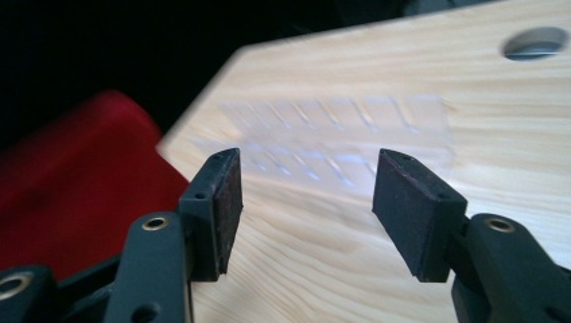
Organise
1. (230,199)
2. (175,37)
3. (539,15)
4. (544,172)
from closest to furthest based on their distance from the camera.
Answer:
(230,199), (544,172), (539,15), (175,37)

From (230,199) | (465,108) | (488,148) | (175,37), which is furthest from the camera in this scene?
(175,37)

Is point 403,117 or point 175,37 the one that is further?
point 175,37

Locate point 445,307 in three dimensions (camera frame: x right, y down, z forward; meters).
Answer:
(0.107, 0.098, 0.194)

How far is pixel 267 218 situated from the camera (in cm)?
32.2

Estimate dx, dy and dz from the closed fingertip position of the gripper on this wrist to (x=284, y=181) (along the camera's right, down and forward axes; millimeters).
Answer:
(-9, 17, 231)

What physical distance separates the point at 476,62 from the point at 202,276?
0.35 meters

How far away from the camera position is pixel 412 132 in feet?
0.94

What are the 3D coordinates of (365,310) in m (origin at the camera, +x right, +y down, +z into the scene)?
(0.060, 0.112, 0.218)

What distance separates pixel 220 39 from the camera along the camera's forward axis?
111.6 cm

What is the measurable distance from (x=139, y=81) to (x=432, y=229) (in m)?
1.06

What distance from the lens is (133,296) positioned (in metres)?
0.05

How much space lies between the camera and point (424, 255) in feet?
0.24

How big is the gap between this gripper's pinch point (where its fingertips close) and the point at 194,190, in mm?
51

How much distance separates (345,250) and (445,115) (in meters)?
0.15

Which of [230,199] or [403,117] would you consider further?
[403,117]

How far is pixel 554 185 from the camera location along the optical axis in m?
0.20

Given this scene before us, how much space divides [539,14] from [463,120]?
0.15 meters

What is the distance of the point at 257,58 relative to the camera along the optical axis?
58.3 cm

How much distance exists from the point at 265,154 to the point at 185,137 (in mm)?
297

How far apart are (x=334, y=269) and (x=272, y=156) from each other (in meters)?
0.12

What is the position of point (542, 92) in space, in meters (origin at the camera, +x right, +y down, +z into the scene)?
(0.219, -0.059, 0.248)

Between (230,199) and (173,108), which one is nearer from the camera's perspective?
(230,199)

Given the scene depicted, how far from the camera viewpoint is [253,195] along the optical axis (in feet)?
1.17

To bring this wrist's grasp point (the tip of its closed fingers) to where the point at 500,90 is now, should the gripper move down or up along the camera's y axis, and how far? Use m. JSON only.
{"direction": "up", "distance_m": 0.072}

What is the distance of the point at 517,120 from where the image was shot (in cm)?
24.4

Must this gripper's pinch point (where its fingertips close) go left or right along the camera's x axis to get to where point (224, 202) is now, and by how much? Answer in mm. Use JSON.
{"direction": "left", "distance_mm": 25}
